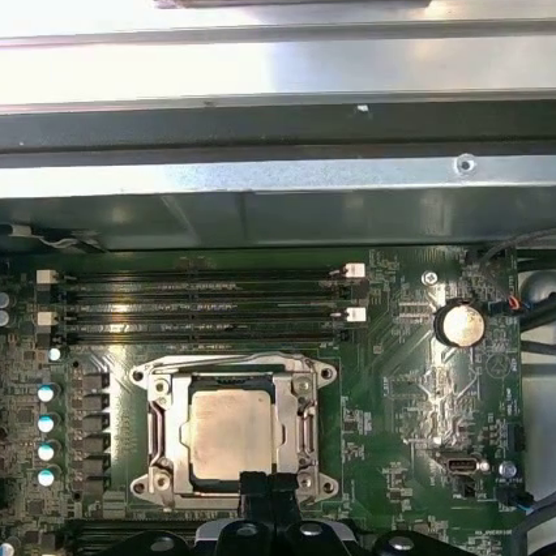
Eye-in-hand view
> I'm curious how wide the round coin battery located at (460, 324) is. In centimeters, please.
2.4 cm.
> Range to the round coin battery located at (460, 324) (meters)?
0.250 m.
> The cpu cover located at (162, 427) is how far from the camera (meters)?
0.255 m.
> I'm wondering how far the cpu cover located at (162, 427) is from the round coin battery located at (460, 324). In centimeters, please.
15.3 cm.
